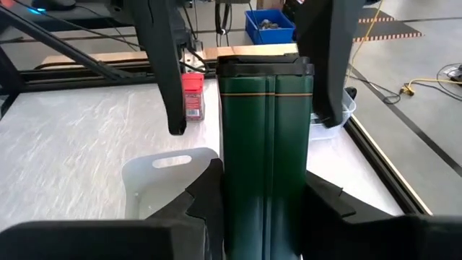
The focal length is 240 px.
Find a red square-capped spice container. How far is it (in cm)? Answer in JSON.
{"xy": [193, 79], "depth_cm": 49.2}
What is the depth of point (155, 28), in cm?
9.2
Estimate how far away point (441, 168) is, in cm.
151.9
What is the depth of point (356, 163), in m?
0.45
